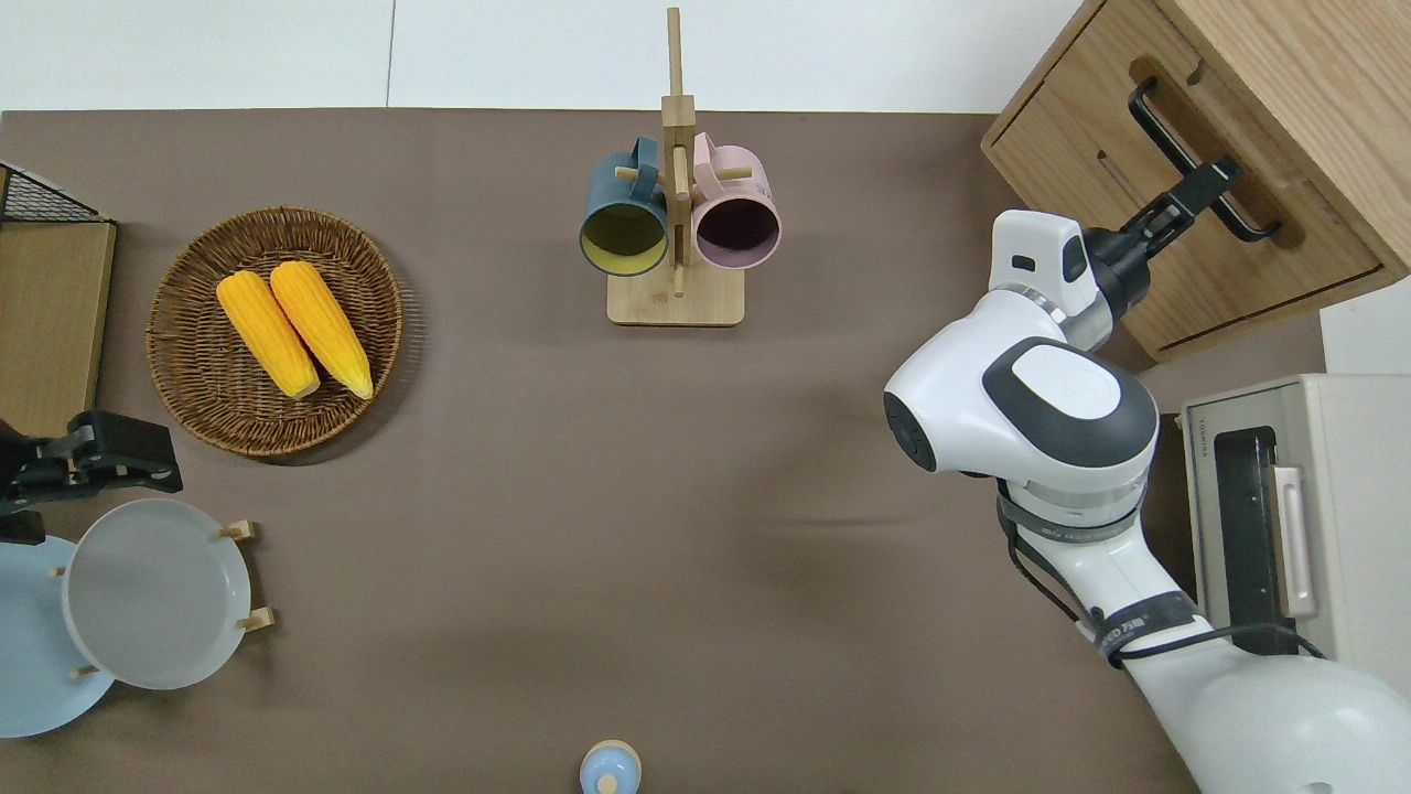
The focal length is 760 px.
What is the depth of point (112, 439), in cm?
43.8
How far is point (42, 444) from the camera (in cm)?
42.8
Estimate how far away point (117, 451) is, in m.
0.436
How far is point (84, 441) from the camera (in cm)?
42.6
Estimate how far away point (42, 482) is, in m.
0.434
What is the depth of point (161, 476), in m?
0.498
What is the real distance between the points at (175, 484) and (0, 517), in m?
0.095
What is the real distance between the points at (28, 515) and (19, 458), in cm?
13.3
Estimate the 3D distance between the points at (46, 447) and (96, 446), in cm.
2.8
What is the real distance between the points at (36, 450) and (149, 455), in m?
0.052
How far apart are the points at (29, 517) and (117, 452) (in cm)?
14.0
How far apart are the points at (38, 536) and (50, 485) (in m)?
0.102
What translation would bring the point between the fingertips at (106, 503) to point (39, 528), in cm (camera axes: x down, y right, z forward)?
1.6, -3.8, -0.8
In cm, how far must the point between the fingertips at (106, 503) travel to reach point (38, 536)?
4.3
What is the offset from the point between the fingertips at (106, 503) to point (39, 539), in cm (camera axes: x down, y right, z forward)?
2.2, -3.5, -1.2
